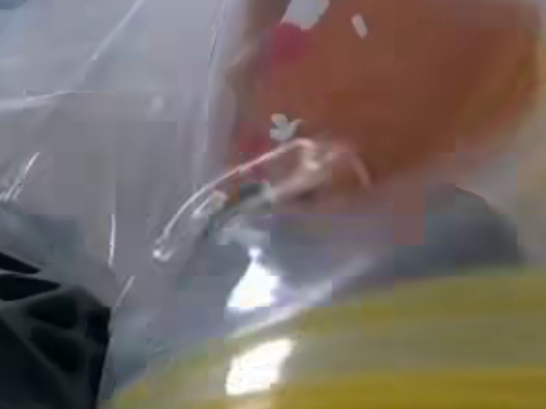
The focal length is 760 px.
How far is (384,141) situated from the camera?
0.115 meters

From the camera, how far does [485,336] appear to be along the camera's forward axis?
6.6cm

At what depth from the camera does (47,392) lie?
10.2cm

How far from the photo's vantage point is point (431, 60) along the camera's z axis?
0.119 meters

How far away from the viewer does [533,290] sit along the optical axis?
0.071 meters

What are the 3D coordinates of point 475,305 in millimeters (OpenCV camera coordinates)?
(18, 9, 69)

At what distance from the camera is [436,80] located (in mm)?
118

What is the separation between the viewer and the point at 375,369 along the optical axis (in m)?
0.063

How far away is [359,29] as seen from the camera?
12.2 centimetres

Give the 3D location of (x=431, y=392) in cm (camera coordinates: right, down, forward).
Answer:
(1.2, 1.5, 6.1)

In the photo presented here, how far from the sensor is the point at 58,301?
0.113 metres
